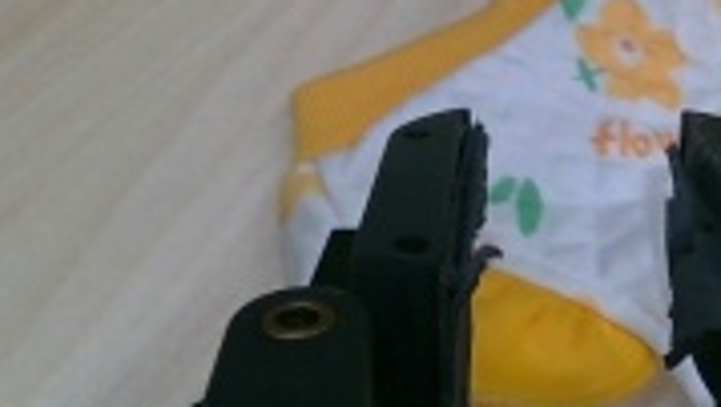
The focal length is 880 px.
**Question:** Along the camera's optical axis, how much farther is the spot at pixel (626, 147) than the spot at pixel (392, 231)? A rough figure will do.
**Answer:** 105 millimetres

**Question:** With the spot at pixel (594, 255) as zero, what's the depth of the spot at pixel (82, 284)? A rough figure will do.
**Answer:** 35 millimetres

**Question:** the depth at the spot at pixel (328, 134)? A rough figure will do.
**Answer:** 199 millimetres

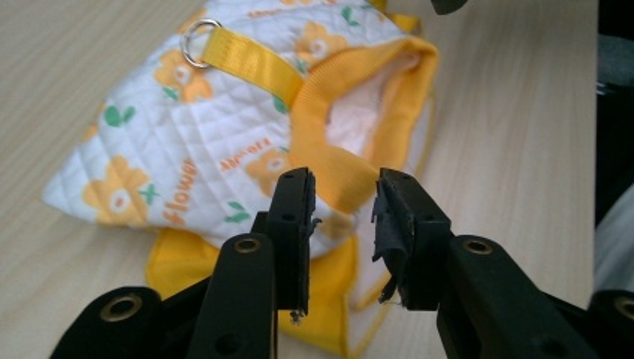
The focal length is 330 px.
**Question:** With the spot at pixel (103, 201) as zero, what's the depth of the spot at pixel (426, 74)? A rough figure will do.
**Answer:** 25 millimetres

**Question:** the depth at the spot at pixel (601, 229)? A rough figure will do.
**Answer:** 185 millimetres

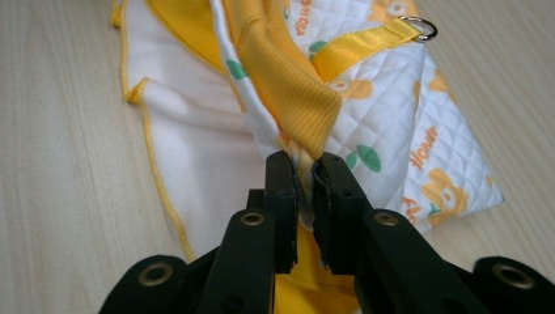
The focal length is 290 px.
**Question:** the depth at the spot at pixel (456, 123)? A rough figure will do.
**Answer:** 163 millimetres

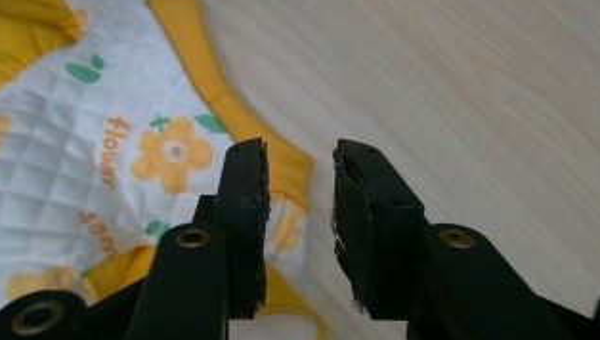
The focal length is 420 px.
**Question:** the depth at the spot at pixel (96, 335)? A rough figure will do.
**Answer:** 59 millimetres

